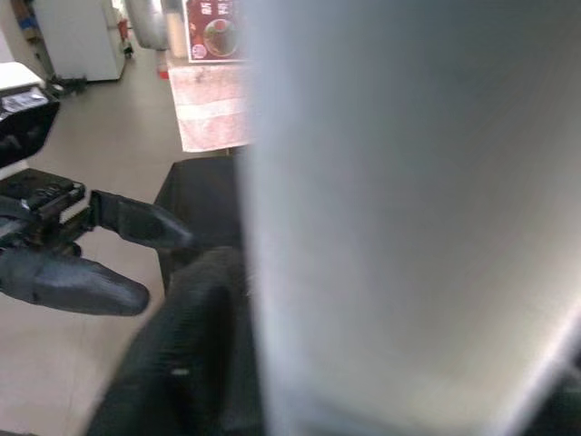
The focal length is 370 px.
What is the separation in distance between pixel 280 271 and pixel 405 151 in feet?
0.093

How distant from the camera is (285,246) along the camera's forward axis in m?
0.062

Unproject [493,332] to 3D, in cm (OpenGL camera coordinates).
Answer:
(3.5, -2.0, -6.3)

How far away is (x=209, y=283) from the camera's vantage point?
80 millimetres

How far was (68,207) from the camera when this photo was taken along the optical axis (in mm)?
228

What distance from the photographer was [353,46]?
49 millimetres

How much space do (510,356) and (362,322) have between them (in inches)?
1.04

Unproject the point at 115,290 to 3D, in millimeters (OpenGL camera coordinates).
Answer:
(-86, -37, -180)

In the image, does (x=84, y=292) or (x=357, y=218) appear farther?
(x=84, y=292)

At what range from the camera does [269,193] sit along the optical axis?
0.059 meters

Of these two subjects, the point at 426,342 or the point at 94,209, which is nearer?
the point at 426,342

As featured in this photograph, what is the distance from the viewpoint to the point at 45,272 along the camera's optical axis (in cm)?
18.0

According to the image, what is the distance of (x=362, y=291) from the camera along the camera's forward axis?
0.062m

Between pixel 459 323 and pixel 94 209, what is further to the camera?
pixel 94 209

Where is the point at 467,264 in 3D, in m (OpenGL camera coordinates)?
(0.028, -0.008, -0.059)

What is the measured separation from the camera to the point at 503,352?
0.209 ft

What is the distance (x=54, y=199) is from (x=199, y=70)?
2.054ft

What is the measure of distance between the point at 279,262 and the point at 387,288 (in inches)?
0.73

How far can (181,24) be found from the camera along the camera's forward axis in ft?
2.459

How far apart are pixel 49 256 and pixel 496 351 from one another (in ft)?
0.651
